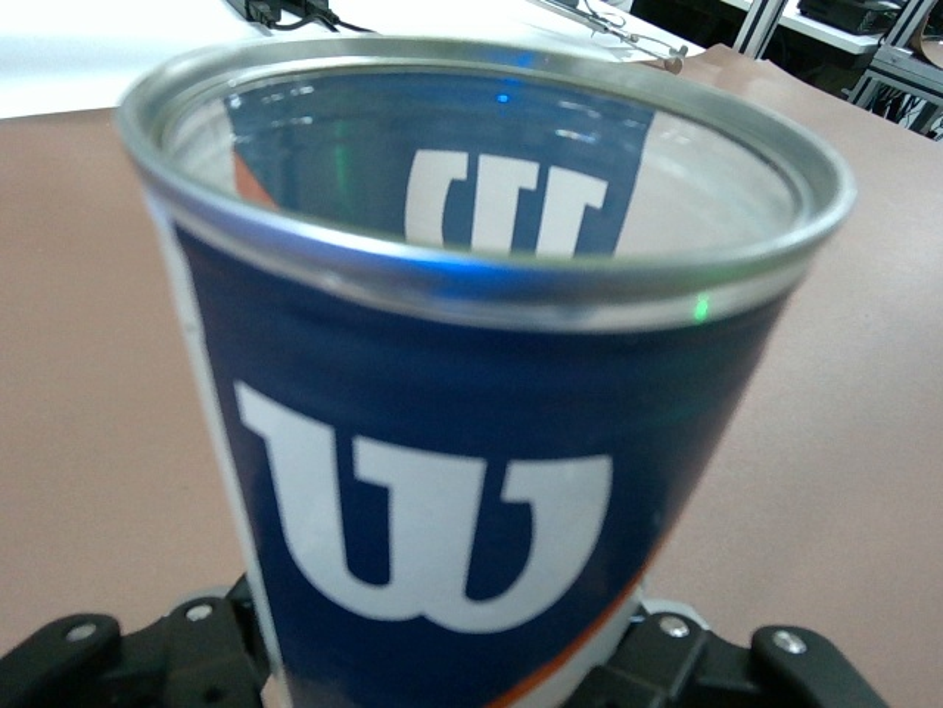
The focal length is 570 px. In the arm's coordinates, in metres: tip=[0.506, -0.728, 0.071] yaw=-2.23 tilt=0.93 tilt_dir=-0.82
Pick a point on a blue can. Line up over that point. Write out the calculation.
Blue can: pixel (482, 279)
Spot straight below the gripper: (412, 667)
Offset right in the picture ~ -0.012 m (measured parallel to the ground, though from here the point appears right of the landing spot)
Offset up in the picture ~ -0.024 m (measured parallel to the ground, though from here the point appears above the landing spot)
Picture right, in the arm's axes = (cos(yaw), sin(yaw)) = (cos(-2.23), sin(-2.23)) = (-0.612, -0.790)
Picture up, in the arm's axes = (-sin(yaw), cos(yaw)) = (0.790, -0.612)
Move = offset right * picture right + offset up * picture up = -0.012 * (-0.612, -0.790) + (-0.024) * (0.790, -0.612) = (-0.012, 0.024) m
Target = tip + move = (0.506, -0.728) + (-0.012, 0.024) = (0.494, -0.704) m
Distance to move = sqrt((-0.012)**2 + 0.024**2) = 0.027 m
Lined up already (within 0.02 m)? 0.027 >= 0.02, so no
